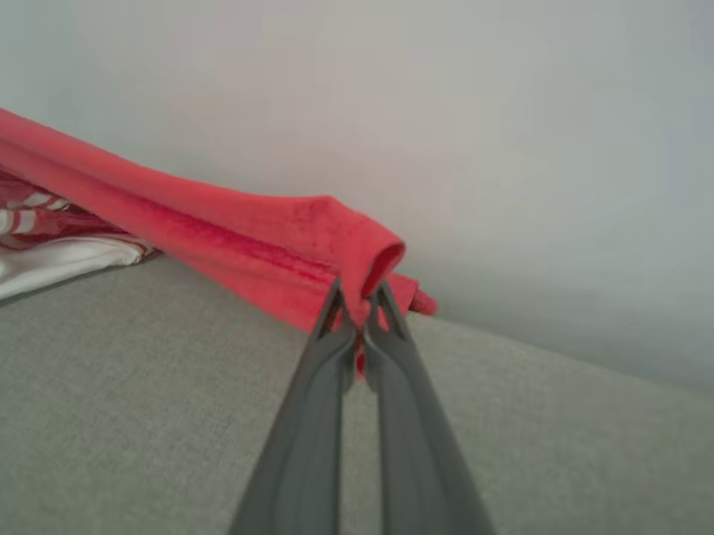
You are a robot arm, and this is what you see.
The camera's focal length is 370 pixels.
Prompt: Estimate depth: the plain pale wall at (550,148).
1) 220 millimeters
2) 84 millimeters
3) 136 millimeters
Response: 1

Prompt: Estimate depth: the surface at (301,65).
1) 227 millimeters
2) 106 millimeters
3) 1039 millimeters
4) 486 millimeters
Response: 1

Prompt: Estimate depth: the surface at (353,83).
1) 227 millimeters
2) 137 millimeters
Response: 1

Prompt: Estimate depth: the surface at (426,126).
1) 793 millimeters
2) 234 millimeters
3) 528 millimeters
4) 351 millimeters
Response: 2

Prompt: Estimate depth: the surface at (461,280).
1) 329 millimeters
2) 603 millimeters
Response: 1

Prompt: Estimate depth: the surface at (671,487).
1) 98 millimeters
2) 179 millimeters
3) 325 millimeters
Response: 2

Prompt: the depth at the surface at (379,41)?
1) 361 millimeters
2) 636 millimeters
3) 204 millimeters
Response: 3

